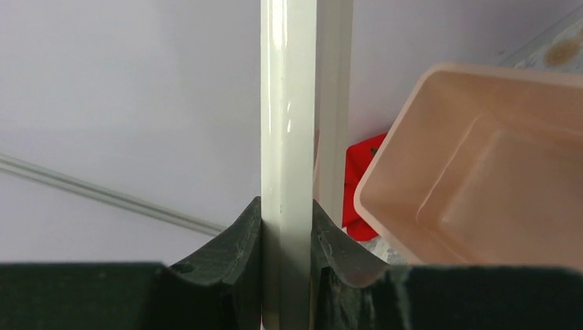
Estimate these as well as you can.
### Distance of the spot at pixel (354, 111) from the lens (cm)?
63.3cm.

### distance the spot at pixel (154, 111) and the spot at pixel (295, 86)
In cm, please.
62.5cm.

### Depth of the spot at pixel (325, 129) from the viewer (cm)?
15.2cm.

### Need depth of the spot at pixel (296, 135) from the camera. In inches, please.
3.9in.

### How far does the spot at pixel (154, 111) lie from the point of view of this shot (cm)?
65.8cm.

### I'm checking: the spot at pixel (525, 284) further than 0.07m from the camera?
No.

